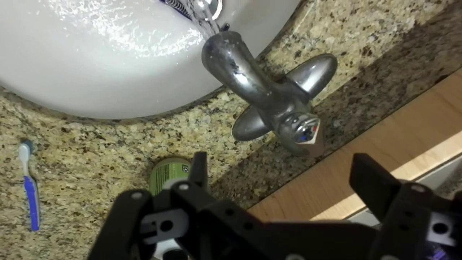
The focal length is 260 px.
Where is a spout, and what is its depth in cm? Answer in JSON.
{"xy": [228, 60], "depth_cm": 22.2}
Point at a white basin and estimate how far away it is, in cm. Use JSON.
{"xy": [100, 56], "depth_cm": 37.9}
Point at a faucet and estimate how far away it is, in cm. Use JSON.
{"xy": [278, 111], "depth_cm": 27.9}
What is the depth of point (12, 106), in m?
0.290
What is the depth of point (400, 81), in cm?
29.5
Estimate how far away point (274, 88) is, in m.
0.251
